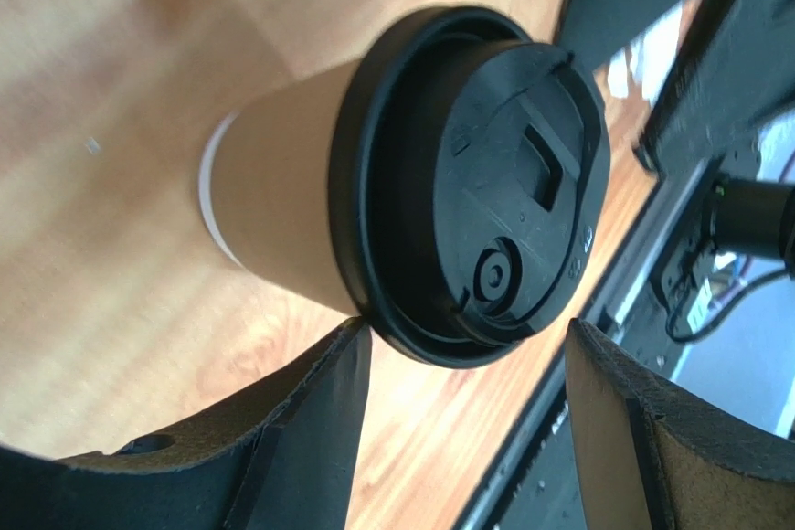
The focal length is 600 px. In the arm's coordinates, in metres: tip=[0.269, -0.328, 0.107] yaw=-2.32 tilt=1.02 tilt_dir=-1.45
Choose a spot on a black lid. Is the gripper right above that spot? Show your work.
Black lid: at (468, 169)
Where the gripper would land: (467, 336)
Error right in the image ≈ -0.013 m
Error up in the image ≈ 0.041 m
Image right, in the arm's axes = (cos(yaw), sin(yaw)) = (cos(-2.32), sin(-2.32)) = (-0.681, -0.732)
Image up, in the arm's axes = (-sin(yaw), cos(yaw)) = (0.732, -0.681)
Move = error right * image right + error up * image up = -0.013 * (-0.681, -0.732) + 0.041 * (0.732, -0.681) = (0.039, -0.018) m
Goal = tip + move = (0.269, -0.328) + (0.039, -0.018) = (0.308, -0.346) m
Length of the move = sqrt(0.039^2 + (-0.018)^2) = 0.043 m
Lined up (within 0.02 m)? 0.043 >= 0.02, so no
